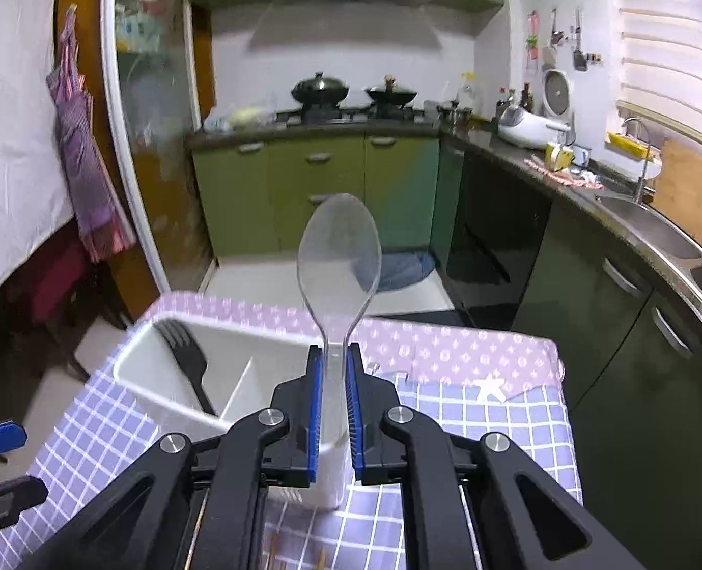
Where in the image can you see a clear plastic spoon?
(339,260)

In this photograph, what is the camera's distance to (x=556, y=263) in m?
0.753

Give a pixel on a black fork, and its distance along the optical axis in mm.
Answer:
(187,357), 198 mm

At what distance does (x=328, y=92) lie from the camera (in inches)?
56.41

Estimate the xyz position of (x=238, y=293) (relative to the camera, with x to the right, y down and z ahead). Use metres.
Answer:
(-0.613, 0.047, 1.637)

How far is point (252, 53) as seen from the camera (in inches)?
58.84

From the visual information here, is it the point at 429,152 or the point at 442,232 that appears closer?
the point at 429,152

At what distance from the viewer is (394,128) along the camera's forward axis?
141.5 centimetres

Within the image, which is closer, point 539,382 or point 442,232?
point 539,382

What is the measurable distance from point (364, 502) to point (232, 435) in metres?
0.224

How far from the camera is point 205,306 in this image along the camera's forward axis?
439 millimetres

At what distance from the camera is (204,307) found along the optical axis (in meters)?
0.437

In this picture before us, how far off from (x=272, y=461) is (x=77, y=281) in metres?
1.508

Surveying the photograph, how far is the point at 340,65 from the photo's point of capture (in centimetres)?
162.2

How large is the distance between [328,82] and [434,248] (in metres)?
1.124

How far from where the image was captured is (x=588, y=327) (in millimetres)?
623

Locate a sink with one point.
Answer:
(657,230)

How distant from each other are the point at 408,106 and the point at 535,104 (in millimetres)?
762

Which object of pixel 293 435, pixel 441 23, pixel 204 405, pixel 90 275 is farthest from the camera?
pixel 441 23

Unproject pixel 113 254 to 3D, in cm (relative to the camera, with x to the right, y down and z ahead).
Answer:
(-101.4, -13.0, 106.1)
